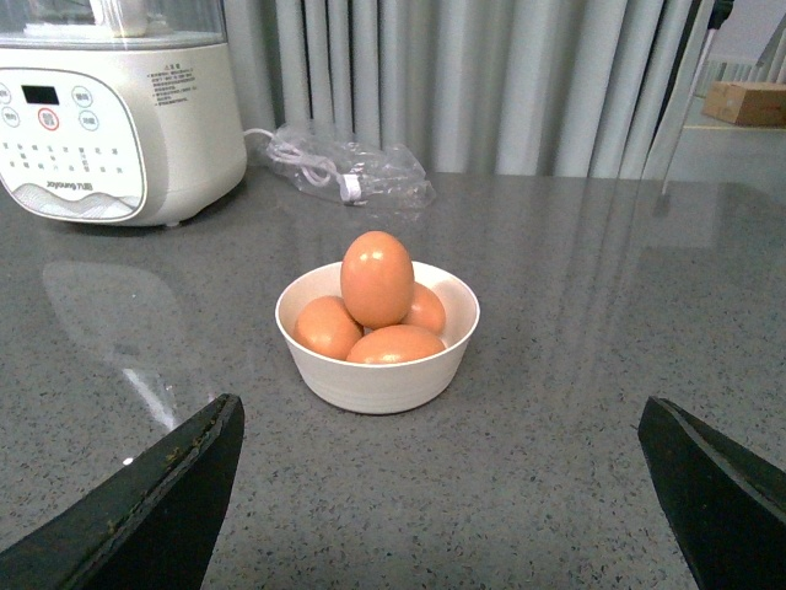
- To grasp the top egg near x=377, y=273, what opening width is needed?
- Something like 4.1 centimeters.
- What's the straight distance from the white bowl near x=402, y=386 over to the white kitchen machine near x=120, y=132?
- Just about 34.3 centimeters.
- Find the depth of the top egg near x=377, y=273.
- Roughly 26.6 centimeters.
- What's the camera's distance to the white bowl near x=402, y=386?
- Depth: 25.1 centimeters.
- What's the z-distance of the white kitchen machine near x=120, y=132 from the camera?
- 41.3 centimeters, roughly.
